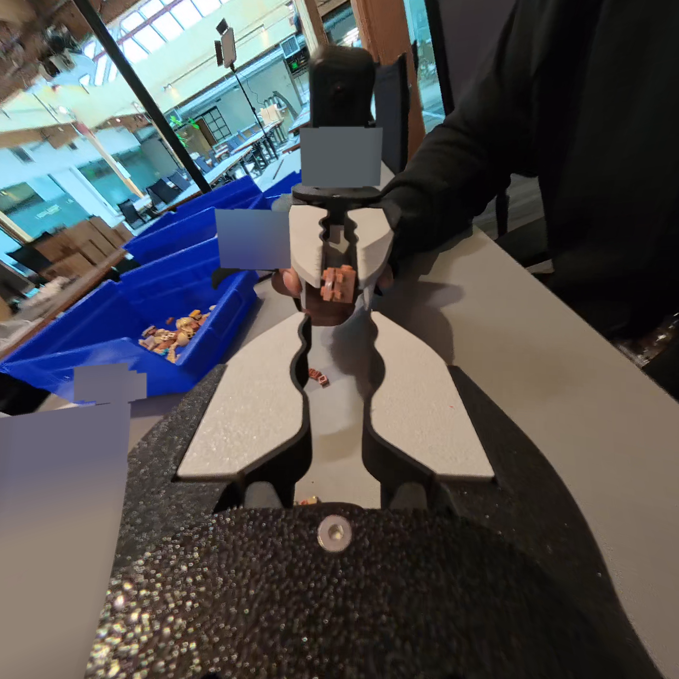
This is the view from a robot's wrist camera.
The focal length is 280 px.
* **closer to viewer pixel (416, 26) vs pixel (63, 292):** pixel (63, 292)
* **pixel (550, 453) z-depth (metres):** 0.16
* **pixel (380, 474) depth (from camera) (metres):** 0.07
* **deeper object, pixel (517, 95) vs pixel (35, 319):** pixel (35, 319)
* **pixel (41, 240) depth (from camera) (metres):** 2.15
